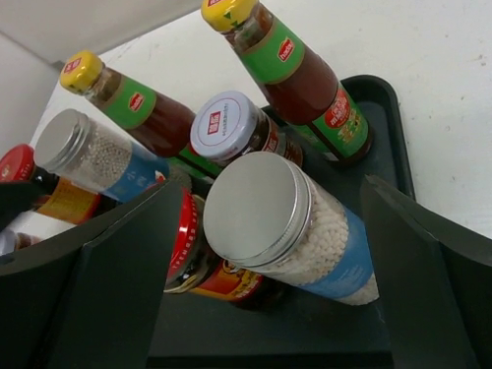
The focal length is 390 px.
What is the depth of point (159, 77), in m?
0.585
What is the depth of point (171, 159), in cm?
35.3
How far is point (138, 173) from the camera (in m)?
0.372
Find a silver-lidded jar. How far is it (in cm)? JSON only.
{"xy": [301, 241], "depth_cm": 18.4}
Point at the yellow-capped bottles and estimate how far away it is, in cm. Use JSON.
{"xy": [291, 74], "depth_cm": 25.1}
